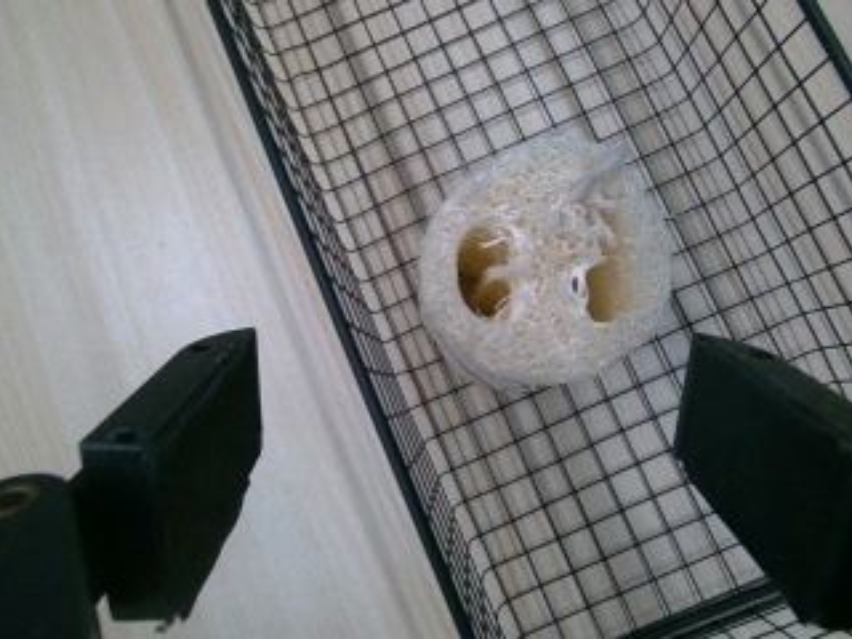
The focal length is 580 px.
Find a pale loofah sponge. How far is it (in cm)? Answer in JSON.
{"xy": [547, 246], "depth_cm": 14.5}
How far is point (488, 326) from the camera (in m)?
0.147
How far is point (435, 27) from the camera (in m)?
0.239
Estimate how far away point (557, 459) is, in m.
0.215
